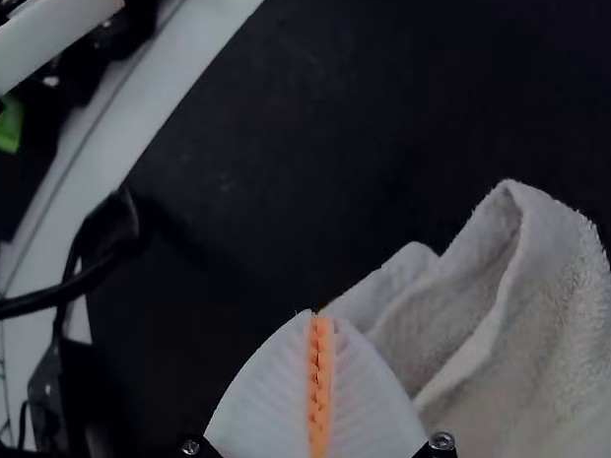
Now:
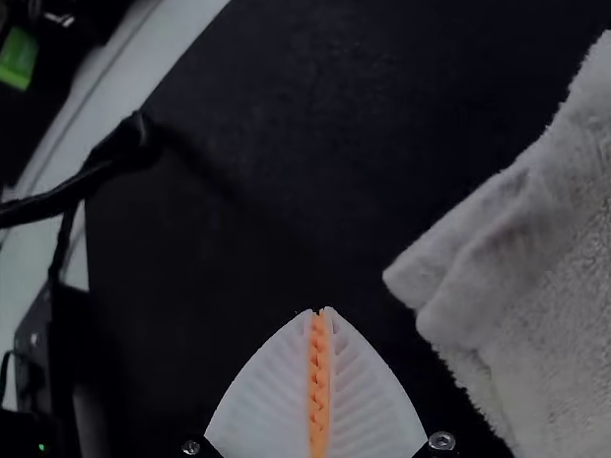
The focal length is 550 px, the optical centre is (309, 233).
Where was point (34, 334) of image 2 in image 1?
[48, 385]
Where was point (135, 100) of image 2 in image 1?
[121, 169]
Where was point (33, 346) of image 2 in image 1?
[48, 395]
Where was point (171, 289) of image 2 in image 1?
[165, 344]
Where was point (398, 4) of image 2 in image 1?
[336, 94]
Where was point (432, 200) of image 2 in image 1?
[362, 275]
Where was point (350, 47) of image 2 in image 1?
[297, 136]
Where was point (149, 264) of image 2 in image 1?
[144, 323]
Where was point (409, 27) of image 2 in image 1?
[345, 118]
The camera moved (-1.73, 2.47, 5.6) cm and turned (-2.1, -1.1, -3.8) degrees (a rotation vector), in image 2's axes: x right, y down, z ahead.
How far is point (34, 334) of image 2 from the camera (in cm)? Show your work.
Same point in image 1: (48, 385)
Lens distortion: too large to triangulate
Depth ≈ 35.6 cm
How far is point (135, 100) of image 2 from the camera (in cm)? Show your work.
Same point in image 1: (121, 169)
Lens distortion: too large to triangulate
Depth ≈ 47.5 cm
